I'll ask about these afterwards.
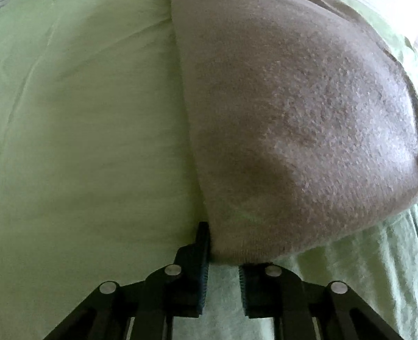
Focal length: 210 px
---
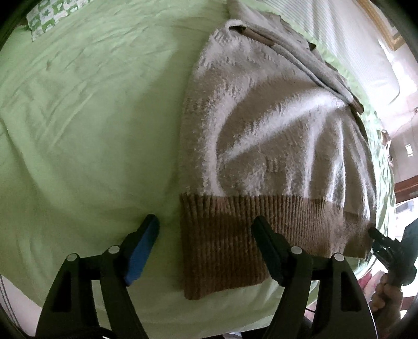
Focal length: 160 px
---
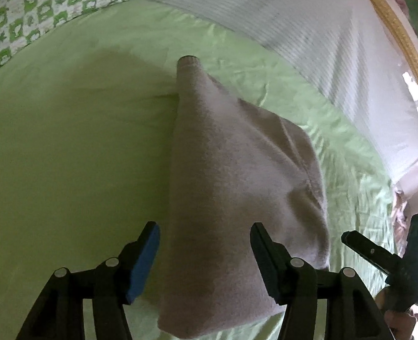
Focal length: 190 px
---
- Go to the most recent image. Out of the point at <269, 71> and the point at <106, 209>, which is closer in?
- The point at <106, 209> is nearer the lens.
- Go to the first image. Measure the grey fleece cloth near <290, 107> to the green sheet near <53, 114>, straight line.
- My estimate is 15.8 cm.
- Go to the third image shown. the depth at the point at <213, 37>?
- It's about 35.8 cm away.
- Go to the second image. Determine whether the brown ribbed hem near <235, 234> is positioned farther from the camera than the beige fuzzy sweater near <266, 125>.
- No
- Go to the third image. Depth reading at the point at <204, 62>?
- Approximately 32.8 cm.
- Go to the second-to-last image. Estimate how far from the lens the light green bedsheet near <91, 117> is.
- Close to 12.1 cm.
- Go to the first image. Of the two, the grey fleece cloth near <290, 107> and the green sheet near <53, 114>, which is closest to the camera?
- The grey fleece cloth is closer to the camera.
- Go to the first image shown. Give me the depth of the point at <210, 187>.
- About 10.4 cm from the camera.
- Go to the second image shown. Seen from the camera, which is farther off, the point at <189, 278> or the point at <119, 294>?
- The point at <189, 278> sits farther back.
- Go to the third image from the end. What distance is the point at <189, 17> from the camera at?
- About 13.7 cm from the camera.
